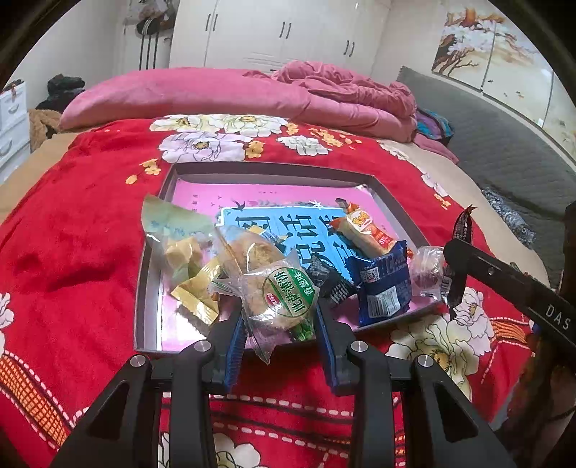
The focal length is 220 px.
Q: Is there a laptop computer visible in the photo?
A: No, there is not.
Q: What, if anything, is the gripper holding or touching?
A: The gripper is holding a clear plastic package with a green label.
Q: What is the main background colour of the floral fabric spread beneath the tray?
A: Red
Q: Tell me how far into the scene the spot at pixel 235,415 sits, measured from the camera.
A: Approx. 113mm
Q: How far is the green label at 284,298 from where the picture was taken?
A: Approx. 104mm
